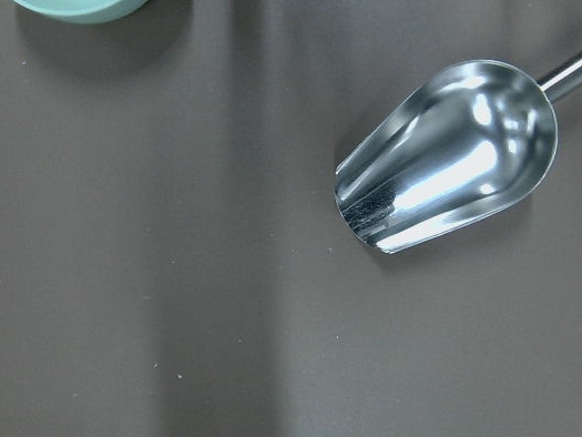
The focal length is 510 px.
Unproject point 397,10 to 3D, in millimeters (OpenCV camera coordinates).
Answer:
(78, -152, 375)

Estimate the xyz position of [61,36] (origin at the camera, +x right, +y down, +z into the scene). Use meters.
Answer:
(-0.173, -0.138, 0.393)

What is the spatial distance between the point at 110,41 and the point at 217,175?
131mm

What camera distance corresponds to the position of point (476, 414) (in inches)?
14.04

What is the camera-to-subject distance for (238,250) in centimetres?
37.5

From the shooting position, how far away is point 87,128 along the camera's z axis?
0.388 m

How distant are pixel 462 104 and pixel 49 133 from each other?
0.985 ft

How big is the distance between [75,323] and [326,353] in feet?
0.611

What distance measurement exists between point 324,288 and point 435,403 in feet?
0.368

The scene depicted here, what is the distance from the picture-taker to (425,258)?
36.5 centimetres

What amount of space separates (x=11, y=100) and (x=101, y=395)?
0.232 meters

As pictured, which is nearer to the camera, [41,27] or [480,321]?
[480,321]

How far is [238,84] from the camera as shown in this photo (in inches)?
15.01

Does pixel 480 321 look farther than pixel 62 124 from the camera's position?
No

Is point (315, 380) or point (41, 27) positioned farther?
point (41, 27)

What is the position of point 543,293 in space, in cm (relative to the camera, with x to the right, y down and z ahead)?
(17.8, 5.3, 35.8)

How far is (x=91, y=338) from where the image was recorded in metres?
0.380

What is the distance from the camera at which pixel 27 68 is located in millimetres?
394

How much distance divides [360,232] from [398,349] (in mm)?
88

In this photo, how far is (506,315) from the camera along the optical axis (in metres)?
0.359

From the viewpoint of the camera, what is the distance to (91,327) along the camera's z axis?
0.380m
